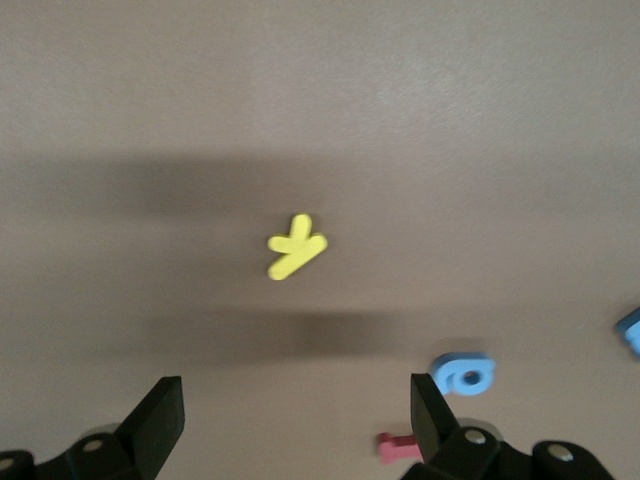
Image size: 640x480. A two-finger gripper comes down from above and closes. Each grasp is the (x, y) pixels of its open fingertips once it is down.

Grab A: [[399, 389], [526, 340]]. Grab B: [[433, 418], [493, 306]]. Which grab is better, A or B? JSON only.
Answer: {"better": "A", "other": "slips"}

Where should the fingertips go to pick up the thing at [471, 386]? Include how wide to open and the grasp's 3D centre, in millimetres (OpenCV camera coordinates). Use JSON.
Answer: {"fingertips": [[456, 404], [465, 338]], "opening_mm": 44, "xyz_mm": [81, 77, 226]}

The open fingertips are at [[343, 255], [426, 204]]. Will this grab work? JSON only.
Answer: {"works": false, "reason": "misses"}

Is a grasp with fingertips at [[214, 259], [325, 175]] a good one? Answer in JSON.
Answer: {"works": false, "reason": "misses"}

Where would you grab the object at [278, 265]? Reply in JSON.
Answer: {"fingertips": [[265, 214], [315, 277]]}

